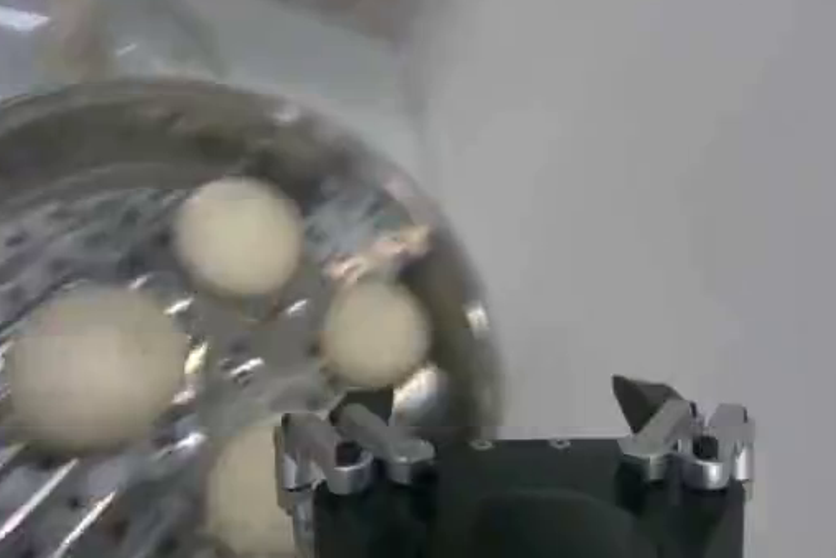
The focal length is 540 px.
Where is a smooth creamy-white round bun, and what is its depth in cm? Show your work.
Location: (96, 354)
Endpoints: (82, 450), (107, 287)
Apparent size = √((107 - 82)² + (450 - 287)²) = 165 px
Physical size ≈ 7.6 cm
Distance = focal length · physical size / apparent size = 540 · 7.6 / 165 = 24.9 cm
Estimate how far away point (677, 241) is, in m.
0.468
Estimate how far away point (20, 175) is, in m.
0.279
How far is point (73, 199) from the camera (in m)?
0.307
